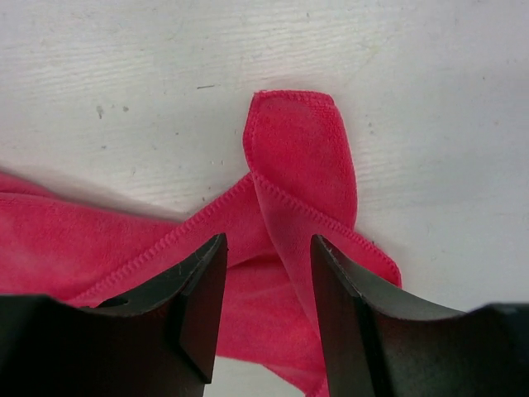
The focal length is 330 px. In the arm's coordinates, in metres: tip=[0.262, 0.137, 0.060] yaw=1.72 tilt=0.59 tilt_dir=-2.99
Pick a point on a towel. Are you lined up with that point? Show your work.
Towel: at (78, 254)
Spot straight below the gripper: (269, 216)
Gap right in the picture: about -0.114 m
Gap up in the picture: about -0.023 m
Picture right, in the arm's axes = (cos(yaw), sin(yaw)) = (cos(1.72), sin(1.72)) = (-0.149, 0.989)
Picture up, in the arm's axes = (-sin(yaw), cos(yaw)) = (-0.989, -0.149)
Move = gap right * picture right + gap up * picture up = -0.114 * (-0.149, 0.989) + (-0.023) * (-0.989, -0.149) = (0.040, -0.109) m
Goal = tip + move = (0.262, 0.137) + (0.040, -0.109) = (0.302, 0.028) m
Distance to move = sqrt(0.040^2 + (-0.109)^2) = 0.116 m
Lined up (within 0.02 m)? 0.116 >= 0.02, so no
